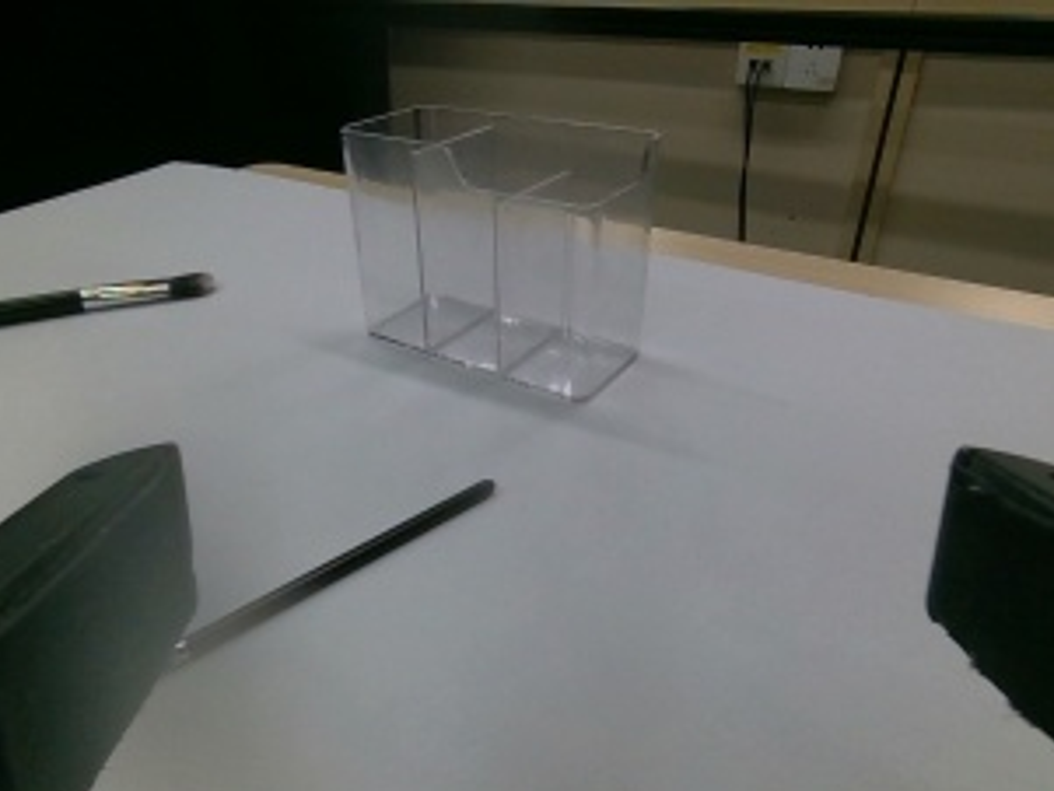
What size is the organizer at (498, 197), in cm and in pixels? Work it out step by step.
Physical size ≈ 13.1 cm
Opposite edges: (357, 236), (646, 268)
Apparent size = √((646 − 357)² + (268 − 236)²) = 291 px
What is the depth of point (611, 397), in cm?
32.8
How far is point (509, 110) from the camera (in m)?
1.65
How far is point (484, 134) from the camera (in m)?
0.34
